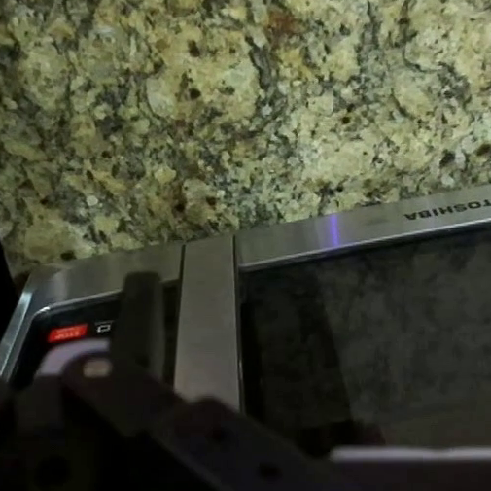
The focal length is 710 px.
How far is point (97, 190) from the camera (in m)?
0.45
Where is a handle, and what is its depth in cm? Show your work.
Pixel: (210, 313)
Edge pixels: (178, 324), (237, 322)
Apparent size = √((237 - 178)² + (324 - 322)²) = 59 px
Real size ≈ 2.5 cm
Distance from the camera = focal length · real size / apparent size = 710 · 2.5 / 59 = 30.1 cm
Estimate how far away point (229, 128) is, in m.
0.43
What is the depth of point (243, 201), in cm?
45.4
